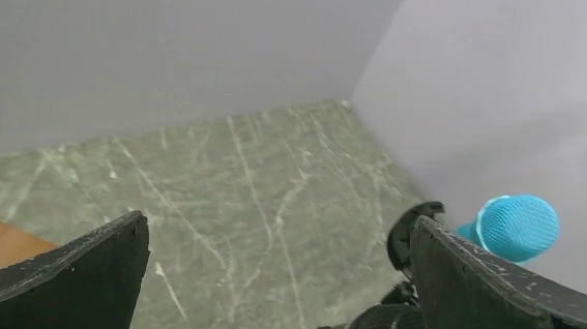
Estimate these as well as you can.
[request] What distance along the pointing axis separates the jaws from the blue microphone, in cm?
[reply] 7.8 cm
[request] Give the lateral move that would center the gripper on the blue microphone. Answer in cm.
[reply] right: 15.0 cm
